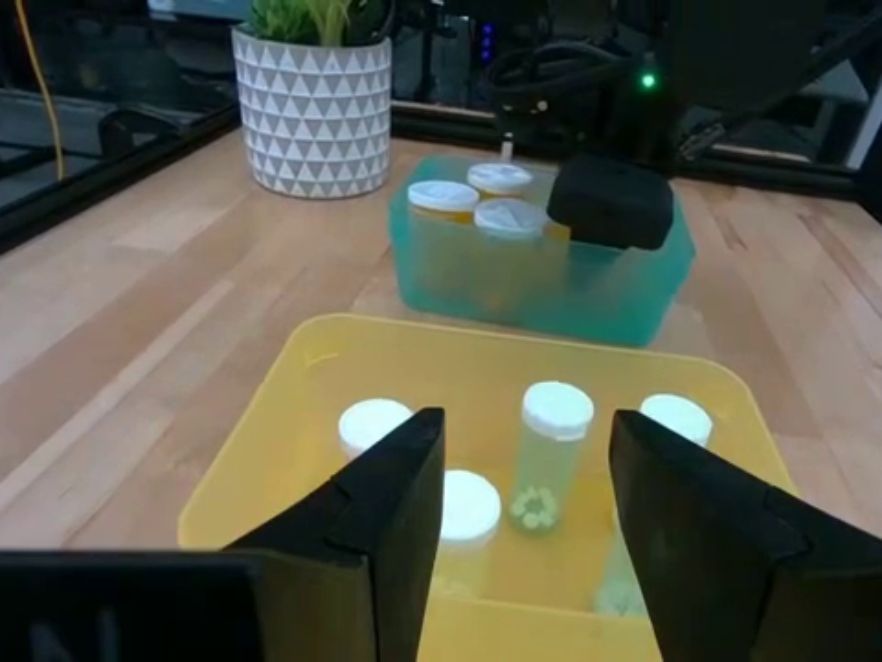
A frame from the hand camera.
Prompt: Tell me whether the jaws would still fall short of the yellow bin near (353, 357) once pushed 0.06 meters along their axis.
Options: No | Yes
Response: Yes

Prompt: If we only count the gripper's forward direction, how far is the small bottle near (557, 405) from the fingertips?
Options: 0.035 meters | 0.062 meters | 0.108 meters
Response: 0.108 meters

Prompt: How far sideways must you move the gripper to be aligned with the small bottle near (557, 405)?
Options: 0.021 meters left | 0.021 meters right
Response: 0.021 meters right

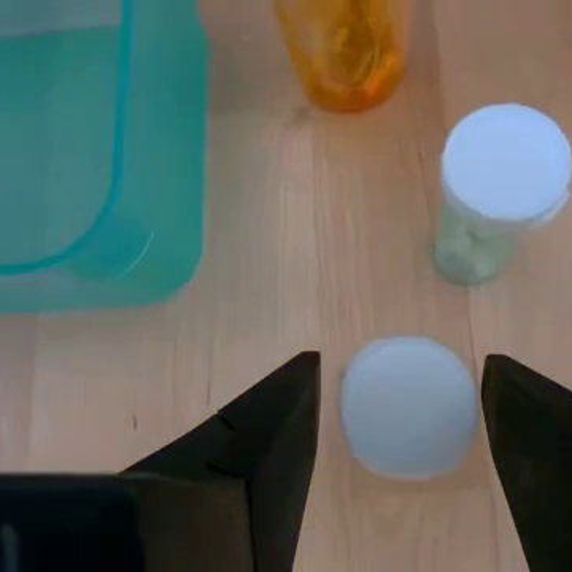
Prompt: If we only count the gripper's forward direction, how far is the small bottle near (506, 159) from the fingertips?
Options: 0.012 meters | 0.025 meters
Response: 0.012 meters

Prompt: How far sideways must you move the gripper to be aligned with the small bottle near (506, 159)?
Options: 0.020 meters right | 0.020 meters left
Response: 0.020 meters right

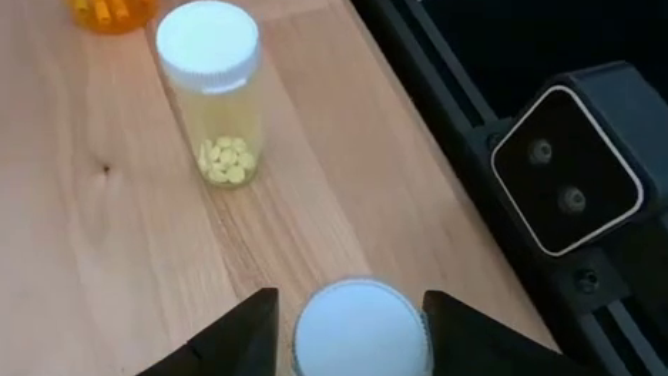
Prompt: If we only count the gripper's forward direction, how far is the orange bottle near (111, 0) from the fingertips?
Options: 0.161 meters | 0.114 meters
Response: 0.114 meters

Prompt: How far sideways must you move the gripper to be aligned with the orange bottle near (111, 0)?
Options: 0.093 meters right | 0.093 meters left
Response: 0.093 meters left

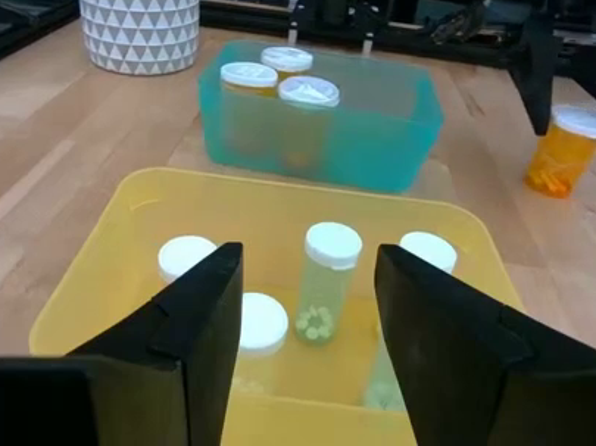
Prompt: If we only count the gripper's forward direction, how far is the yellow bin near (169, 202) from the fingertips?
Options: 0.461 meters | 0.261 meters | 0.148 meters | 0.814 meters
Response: 0.148 meters

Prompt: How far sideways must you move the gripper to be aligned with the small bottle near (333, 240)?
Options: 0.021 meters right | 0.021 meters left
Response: 0.021 meters right

